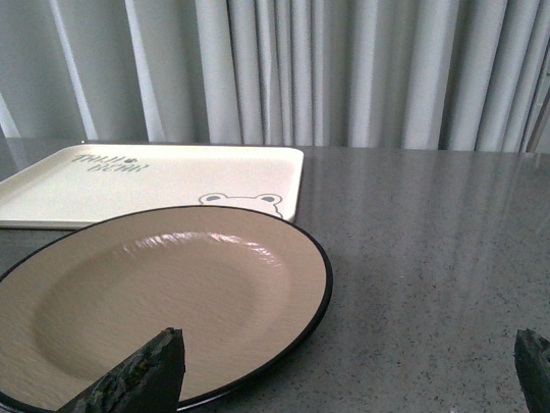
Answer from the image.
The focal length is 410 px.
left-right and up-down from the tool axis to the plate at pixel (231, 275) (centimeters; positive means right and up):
(-7.0, -11.3)
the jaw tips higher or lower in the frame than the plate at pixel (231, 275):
lower
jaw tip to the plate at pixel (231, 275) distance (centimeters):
23.9
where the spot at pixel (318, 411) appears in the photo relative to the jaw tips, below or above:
below
